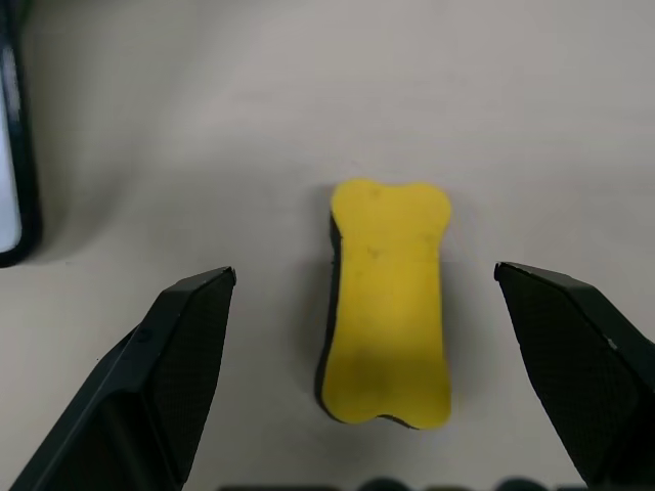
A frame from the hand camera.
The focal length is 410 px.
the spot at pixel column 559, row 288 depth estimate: 7.8 centimetres
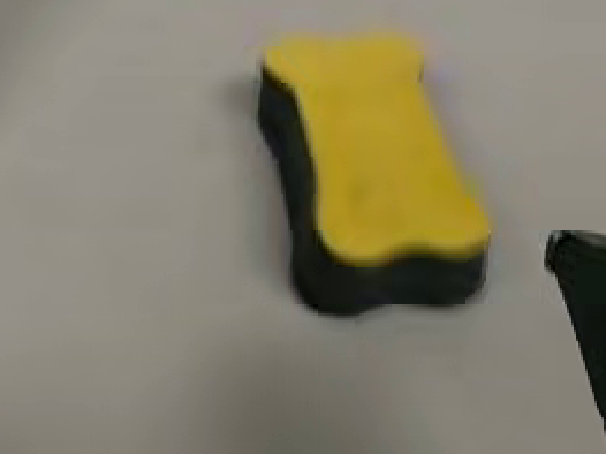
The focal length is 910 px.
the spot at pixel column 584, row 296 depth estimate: 10.4 centimetres
